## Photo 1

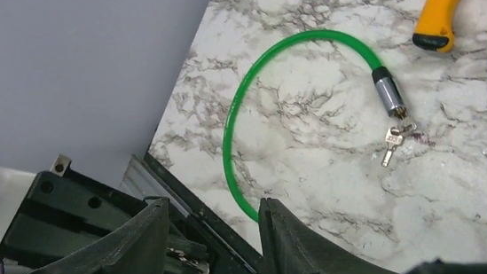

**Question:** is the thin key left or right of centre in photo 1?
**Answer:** Right

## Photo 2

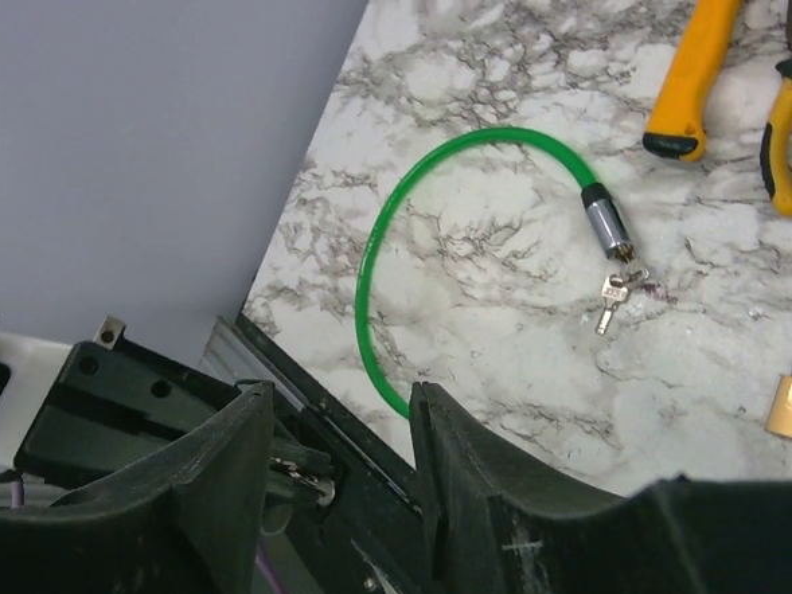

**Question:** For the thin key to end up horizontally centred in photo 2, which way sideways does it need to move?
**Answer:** Left

